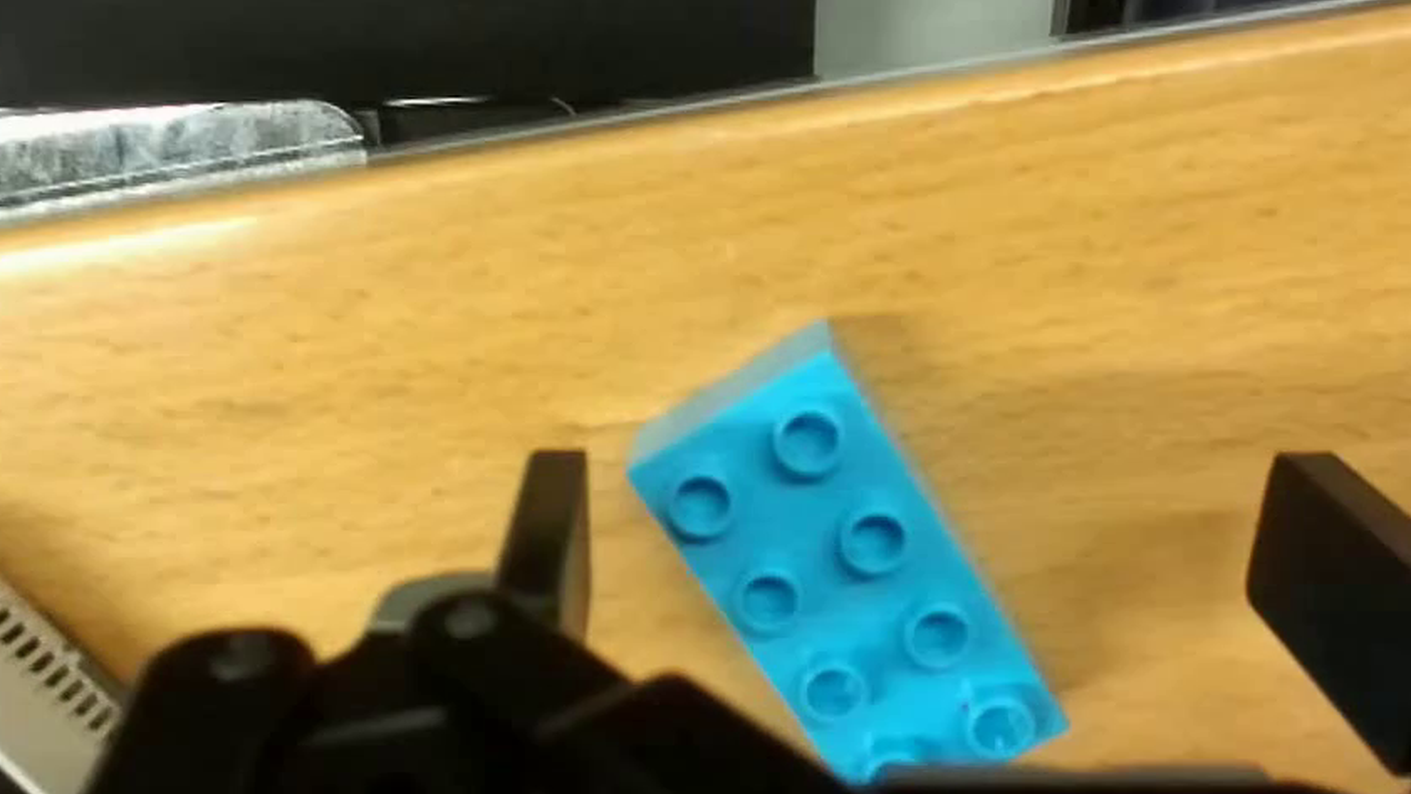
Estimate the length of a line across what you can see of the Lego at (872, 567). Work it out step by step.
True size ~ 3.4 cm
Edge pixels: (746, 647), (945, 522)
Size in pixels = sqrt((945 - 746)**2 + (647 - 522)**2) = 235 px
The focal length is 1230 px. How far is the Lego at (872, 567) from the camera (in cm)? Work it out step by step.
Depth = focal length * true size / size in pixels = 1230 * 3.4 / 235 = 17.8 cm
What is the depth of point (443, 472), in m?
0.192
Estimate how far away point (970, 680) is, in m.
0.179
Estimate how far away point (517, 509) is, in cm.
13.6
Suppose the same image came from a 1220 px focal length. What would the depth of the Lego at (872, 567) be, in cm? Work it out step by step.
Depth = focal length * true size / size in pixels = 1220 * 3.4 / 235 = 17.7 cm
